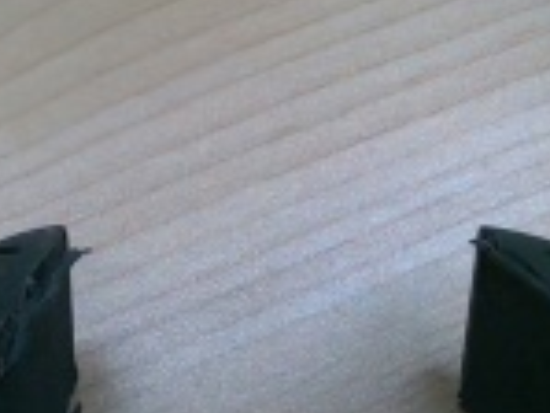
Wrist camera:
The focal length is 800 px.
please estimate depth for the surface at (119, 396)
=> The camera is 106 mm from the surface at (119, 396).
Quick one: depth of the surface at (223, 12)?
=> Roughly 146 mm.
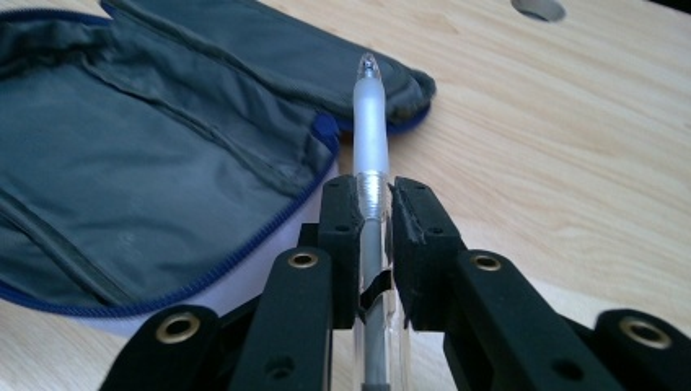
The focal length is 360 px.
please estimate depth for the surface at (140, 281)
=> The camera is 149 mm from the surface at (140, 281).
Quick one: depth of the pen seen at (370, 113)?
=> Roughly 120 mm.
